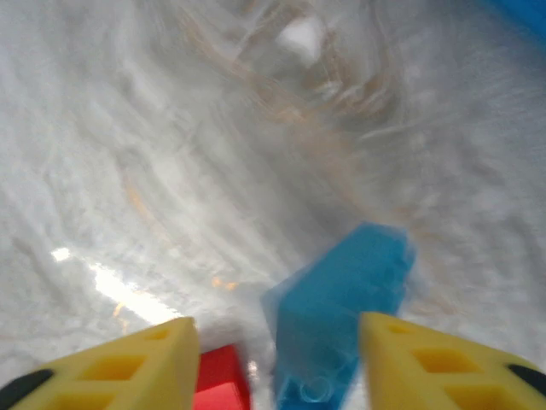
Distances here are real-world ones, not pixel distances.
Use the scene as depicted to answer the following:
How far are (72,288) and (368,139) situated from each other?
0.163m

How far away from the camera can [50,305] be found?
160mm

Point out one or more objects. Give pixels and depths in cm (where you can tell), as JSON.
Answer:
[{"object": "loose red lego", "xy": [220, 381], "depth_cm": 14.2}, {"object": "light blue lego", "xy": [341, 317]}]

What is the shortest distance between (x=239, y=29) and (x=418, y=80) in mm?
93

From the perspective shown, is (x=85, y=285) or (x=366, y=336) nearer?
(x=366, y=336)

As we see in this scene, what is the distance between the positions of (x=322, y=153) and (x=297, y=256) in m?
0.054

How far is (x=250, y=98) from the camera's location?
160 millimetres

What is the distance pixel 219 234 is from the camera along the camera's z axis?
165 millimetres

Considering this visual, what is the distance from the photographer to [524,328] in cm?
18.9

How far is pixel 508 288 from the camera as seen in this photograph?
7.30 inches

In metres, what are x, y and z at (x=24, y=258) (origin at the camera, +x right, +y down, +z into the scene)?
(-0.119, 0.025, 0.156)

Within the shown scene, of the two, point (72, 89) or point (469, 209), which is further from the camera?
point (469, 209)

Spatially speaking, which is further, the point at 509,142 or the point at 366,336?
the point at 509,142

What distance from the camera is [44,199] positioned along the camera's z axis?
155 millimetres

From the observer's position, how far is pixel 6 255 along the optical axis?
15.6cm

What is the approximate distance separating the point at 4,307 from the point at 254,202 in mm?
129

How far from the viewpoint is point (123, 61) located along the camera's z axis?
152mm

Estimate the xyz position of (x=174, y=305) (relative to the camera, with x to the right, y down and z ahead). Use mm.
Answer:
(-50, 50, 166)
